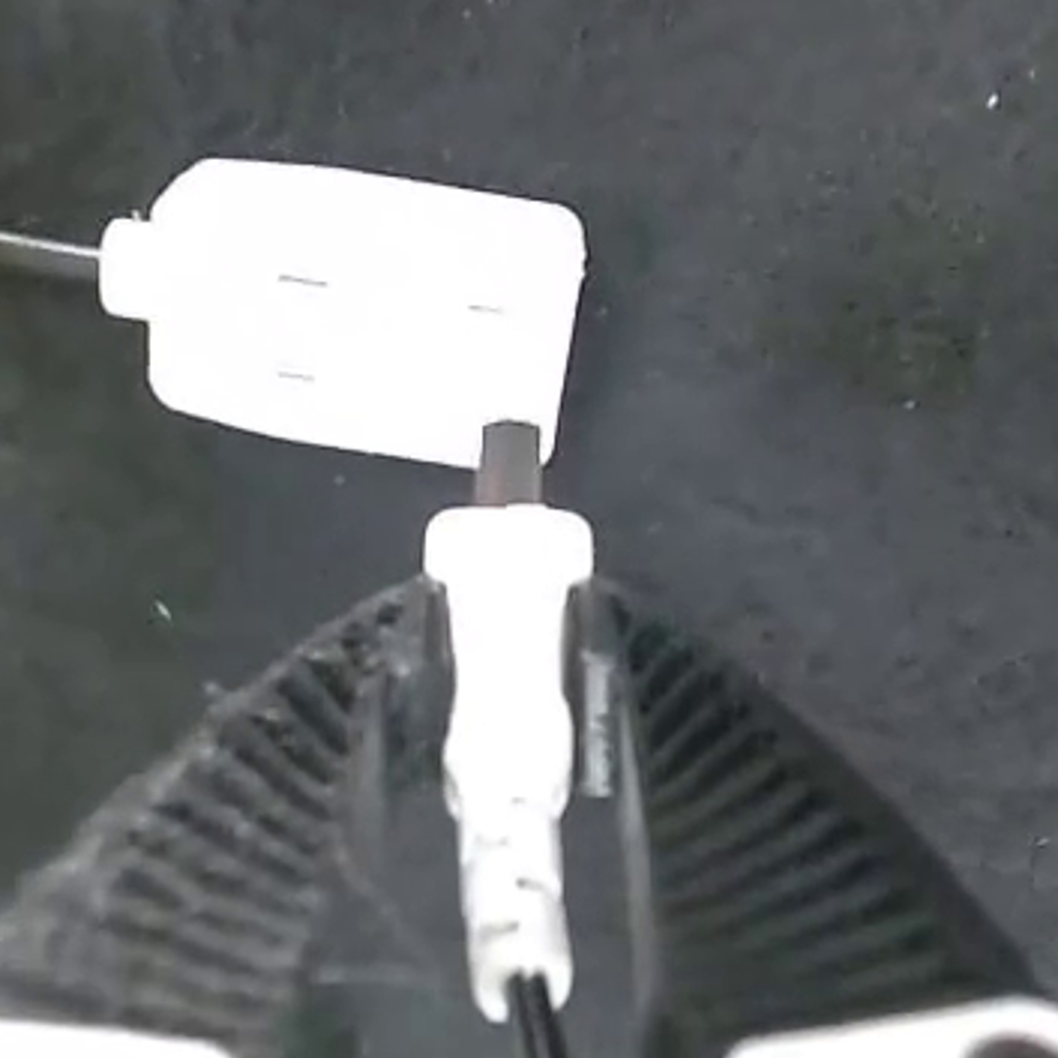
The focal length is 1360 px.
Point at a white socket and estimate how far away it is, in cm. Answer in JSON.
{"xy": [358, 313], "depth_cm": 15.8}
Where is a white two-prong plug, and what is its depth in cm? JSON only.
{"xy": [505, 732], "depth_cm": 12.5}
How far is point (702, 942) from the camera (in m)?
0.087
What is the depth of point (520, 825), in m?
0.123
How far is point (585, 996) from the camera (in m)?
0.228
